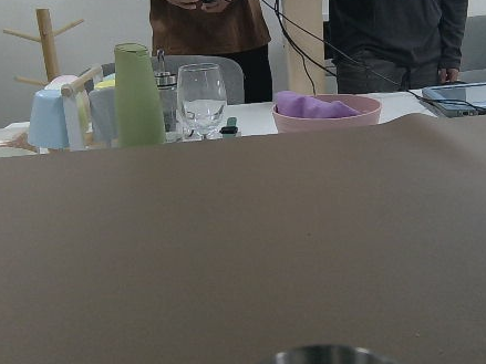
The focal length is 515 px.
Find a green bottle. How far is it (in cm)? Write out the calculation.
Position in the image: (137, 94)
Edge pixels: (116, 96), (158, 92)
Span in pixels = sqrt((158 - 116)^2 + (96 - 92)^2) = 42 px
True span ≈ 6.1 cm
Depth = focal length * true span / span in pixels = 515 * 6.1 / 42 = 74.8 cm
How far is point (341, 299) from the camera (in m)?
0.34
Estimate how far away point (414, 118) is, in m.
0.74
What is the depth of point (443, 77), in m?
1.82
